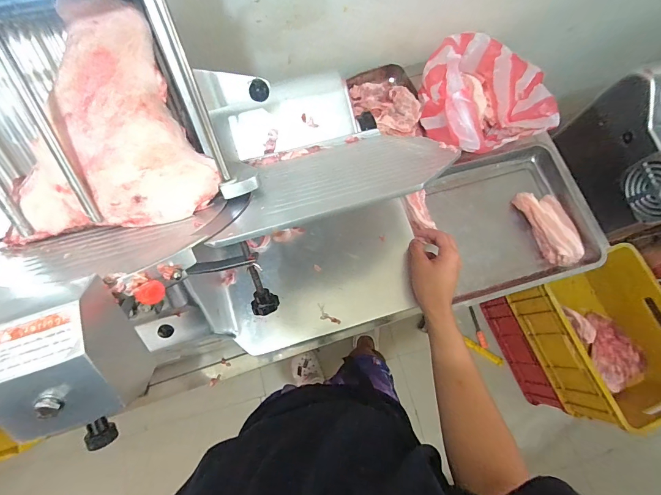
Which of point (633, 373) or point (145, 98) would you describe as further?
point (633, 373)

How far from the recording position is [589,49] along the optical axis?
1.20m

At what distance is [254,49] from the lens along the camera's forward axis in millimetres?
822

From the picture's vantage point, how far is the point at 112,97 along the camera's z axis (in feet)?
1.23

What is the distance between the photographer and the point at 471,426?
45.3 centimetres

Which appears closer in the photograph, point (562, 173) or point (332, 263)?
point (332, 263)

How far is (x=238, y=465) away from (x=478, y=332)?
1400 mm

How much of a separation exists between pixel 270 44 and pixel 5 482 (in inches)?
75.75

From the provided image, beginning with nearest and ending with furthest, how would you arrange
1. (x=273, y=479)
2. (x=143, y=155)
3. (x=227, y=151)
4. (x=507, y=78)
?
(x=273, y=479) → (x=143, y=155) → (x=227, y=151) → (x=507, y=78)

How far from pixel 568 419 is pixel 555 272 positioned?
34.52 inches

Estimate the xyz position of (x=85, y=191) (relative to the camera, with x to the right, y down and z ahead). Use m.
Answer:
(-0.270, -0.062, 0.380)

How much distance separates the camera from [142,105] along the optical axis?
378mm

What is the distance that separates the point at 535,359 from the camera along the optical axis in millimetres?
1300

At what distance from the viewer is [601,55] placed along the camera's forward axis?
1174mm

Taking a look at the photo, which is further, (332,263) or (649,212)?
(649,212)

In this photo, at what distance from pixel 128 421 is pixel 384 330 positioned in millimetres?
1074

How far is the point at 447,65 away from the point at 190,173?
0.61 meters

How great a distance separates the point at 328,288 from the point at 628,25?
131.9 cm

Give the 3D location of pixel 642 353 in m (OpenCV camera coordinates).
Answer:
(1.060, 0.360, 1.167)

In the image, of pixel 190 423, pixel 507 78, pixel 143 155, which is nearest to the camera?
pixel 143 155

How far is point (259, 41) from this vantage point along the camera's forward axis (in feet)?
2.64

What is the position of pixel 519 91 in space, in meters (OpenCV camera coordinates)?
(0.459, -0.377, 0.833)

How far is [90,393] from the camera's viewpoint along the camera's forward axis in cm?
25.0
